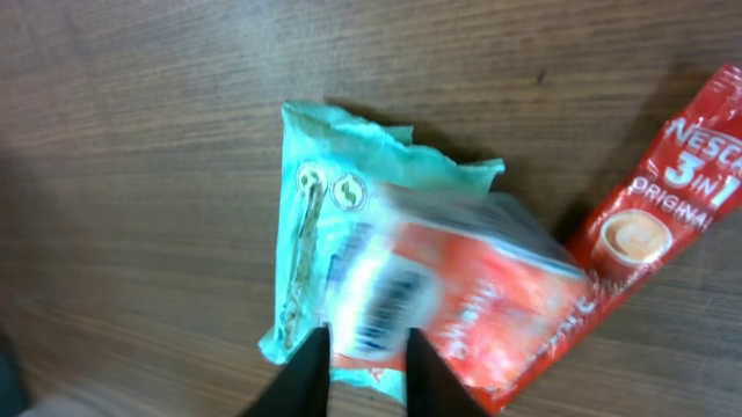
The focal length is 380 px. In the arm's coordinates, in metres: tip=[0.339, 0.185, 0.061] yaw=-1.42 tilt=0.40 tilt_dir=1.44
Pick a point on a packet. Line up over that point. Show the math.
Packet: pixel (678, 192)
Going straight down, the gripper lands at: (387, 311)
Error right in the image: about 0.073 m
Error up in the image: about 0.033 m
Image right, in the arm's axes = (cos(yaw), sin(yaw)) = (cos(-1.42), sin(-1.42)) = (0.150, -0.989)
Image up, in the arm's axes = (-sin(yaw), cos(yaw)) = (0.989, 0.150)
Move = error right * image right + error up * image up = 0.073 * (0.150, -0.989) + 0.033 * (0.989, 0.150) = (0.044, -0.067) m
New position = tip + move = (0.339, 0.185) + (0.044, -0.067) = (0.383, 0.118) m
Length of the move = sqrt(0.044^2 + (-0.067)^2) = 0.080 m
Lined up already (within 0.02 m)? 0.080 >= 0.02, so no
